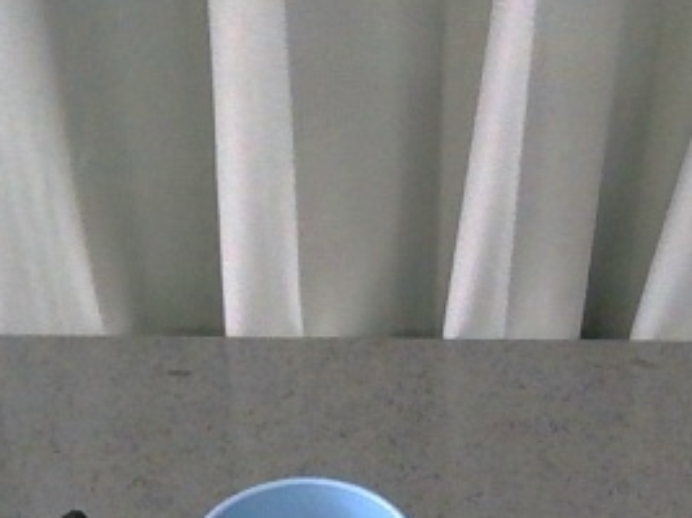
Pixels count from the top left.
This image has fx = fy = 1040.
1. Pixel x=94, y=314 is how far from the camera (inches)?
Maybe 25.2 inches.
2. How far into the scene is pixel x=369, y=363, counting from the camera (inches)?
The depth is 24.2 inches.
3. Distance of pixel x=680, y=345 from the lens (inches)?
Around 24.6 inches.
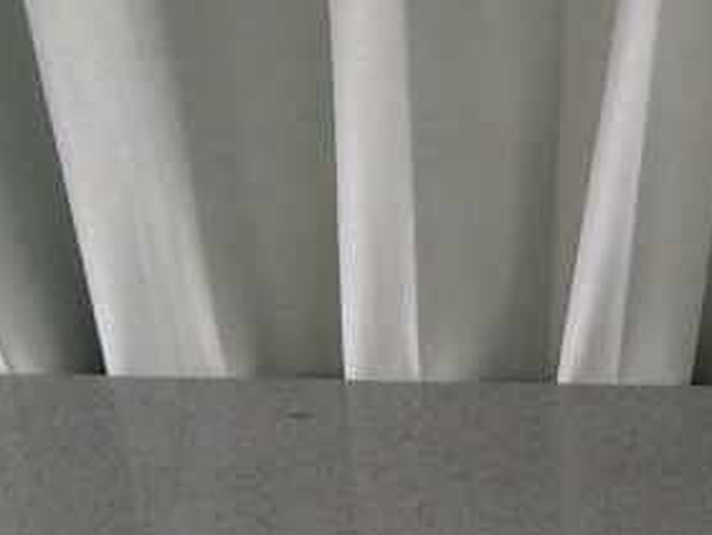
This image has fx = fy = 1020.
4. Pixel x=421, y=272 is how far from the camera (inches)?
Maybe 23.2 inches.
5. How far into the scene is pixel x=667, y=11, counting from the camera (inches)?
The depth is 19.1 inches.
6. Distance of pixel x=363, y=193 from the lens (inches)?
Around 22.5 inches.
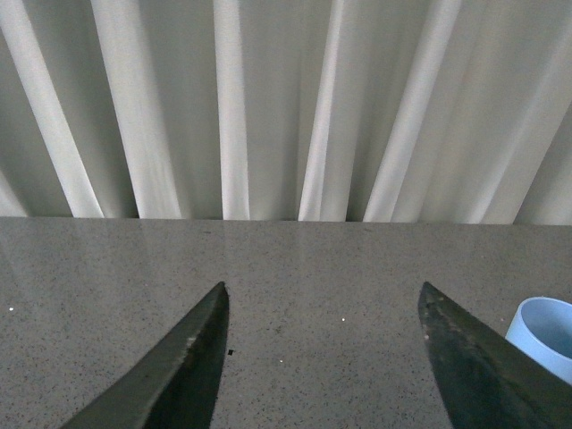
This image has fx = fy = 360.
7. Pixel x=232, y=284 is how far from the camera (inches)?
Maybe 19.5 inches.
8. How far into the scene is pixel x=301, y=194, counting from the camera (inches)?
The depth is 24.8 inches.
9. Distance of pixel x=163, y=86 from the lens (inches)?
Around 19.8 inches.
